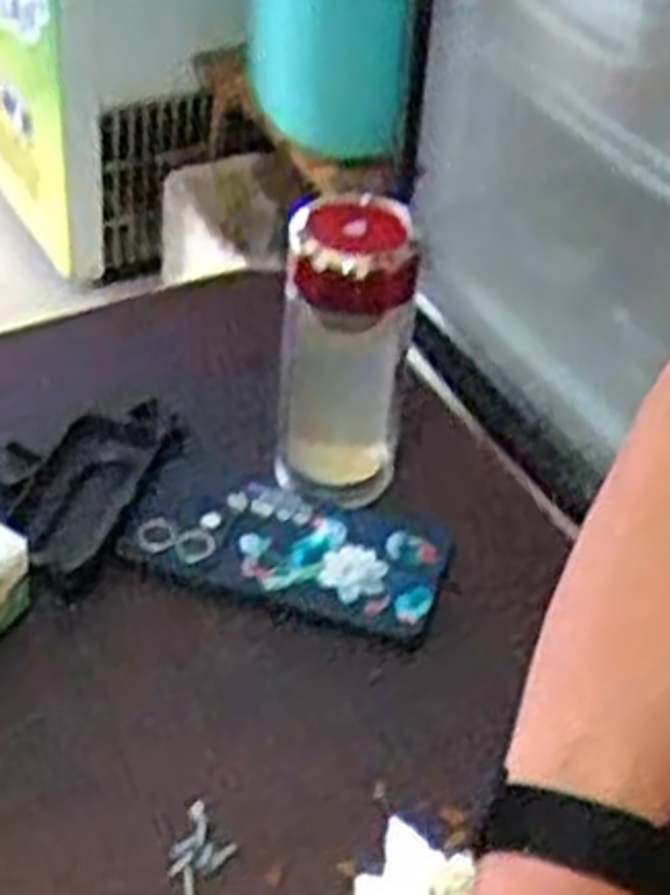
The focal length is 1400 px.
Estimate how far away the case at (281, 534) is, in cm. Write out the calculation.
Edge pixels: (138, 500), (437, 596)
Physical size ≈ 16.2 cm
Apparent size = √((437 − 138)² + (596 − 500)²) = 314 px
Depth = focal length × physical size / apparent size = 1400 × 16.2 / 314 = 72.2 cm
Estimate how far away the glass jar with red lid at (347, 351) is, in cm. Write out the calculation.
Edge pixels: (357, 193), (335, 504)
Physical size ≈ 16.2 cm
Apparent size = √((357 − 335)² + (504 − 193)²) = 312 px
Depth = focal length × physical size / apparent size = 1400 × 16.2 / 312 = 72.7 cm
